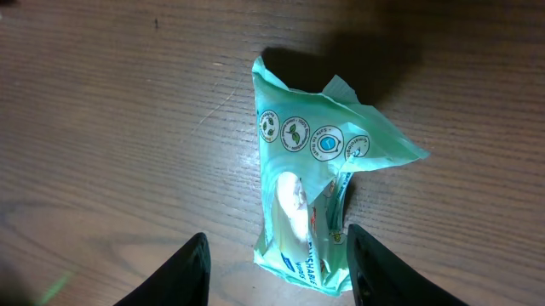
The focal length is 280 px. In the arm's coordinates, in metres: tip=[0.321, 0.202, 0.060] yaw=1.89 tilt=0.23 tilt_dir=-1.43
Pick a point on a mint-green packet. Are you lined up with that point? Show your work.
Mint-green packet: at (328, 137)
Where the gripper would land: (285, 207)
Gap right in the picture ~ 0.015 m
Gap up in the picture ~ 0.034 m
Picture right, in the arm's axes = (cos(yaw), sin(yaw)) = (cos(1.89), sin(1.89)) = (-0.314, 0.949)
Picture up, in the arm's axes = (-sin(yaw), cos(yaw)) = (-0.949, -0.314)
Move = gap right * picture right + gap up * picture up = 0.015 * (-0.314, 0.949) + 0.034 * (-0.949, -0.314) = (-0.037, 0.004) m
Goal = tip + move = (0.321, 0.202) + (-0.037, 0.004) = (0.284, 0.206) m
Length of the move = sqrt((-0.037)**2 + 0.004**2) = 0.037 m
Lined up (within 0.02 m)? 0.037 >= 0.02, so no
